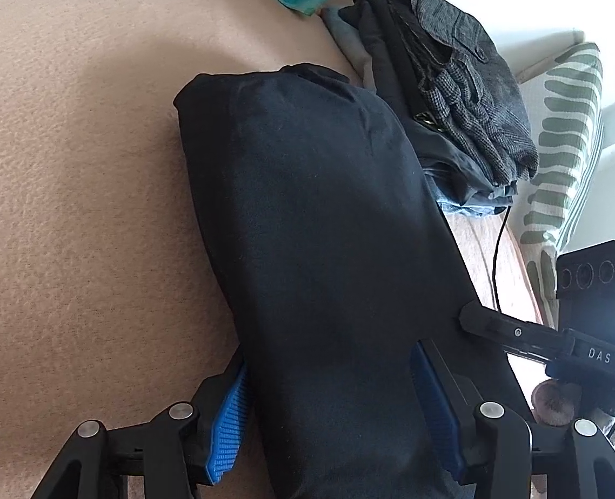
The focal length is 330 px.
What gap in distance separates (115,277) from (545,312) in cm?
71.9

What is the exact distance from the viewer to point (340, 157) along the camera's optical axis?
0.471 ft

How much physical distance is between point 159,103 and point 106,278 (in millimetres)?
89

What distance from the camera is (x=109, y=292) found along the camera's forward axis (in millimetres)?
98

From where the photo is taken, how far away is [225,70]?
18.0 cm

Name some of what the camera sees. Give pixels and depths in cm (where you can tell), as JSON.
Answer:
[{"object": "green-and-white striped cushion", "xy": [567, 140], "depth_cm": 50.2}, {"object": "beige textured blanket-covered bed", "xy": [48, 172]}]

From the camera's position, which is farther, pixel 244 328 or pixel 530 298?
pixel 530 298

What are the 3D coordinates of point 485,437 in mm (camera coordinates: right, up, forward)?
(41, -45, 61)

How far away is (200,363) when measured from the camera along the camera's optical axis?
0.109 metres

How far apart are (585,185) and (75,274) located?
102.9 cm

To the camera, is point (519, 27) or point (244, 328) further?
point (519, 27)

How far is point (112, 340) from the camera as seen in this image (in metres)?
0.092

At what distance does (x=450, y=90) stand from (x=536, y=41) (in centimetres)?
53.2

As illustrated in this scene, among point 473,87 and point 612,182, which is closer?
point 473,87

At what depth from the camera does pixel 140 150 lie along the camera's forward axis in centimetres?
12.5

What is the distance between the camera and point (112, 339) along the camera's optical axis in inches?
3.63

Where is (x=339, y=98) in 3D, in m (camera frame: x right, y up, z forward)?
(0.015, 0.079, 0.161)

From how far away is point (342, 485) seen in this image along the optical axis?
92 millimetres
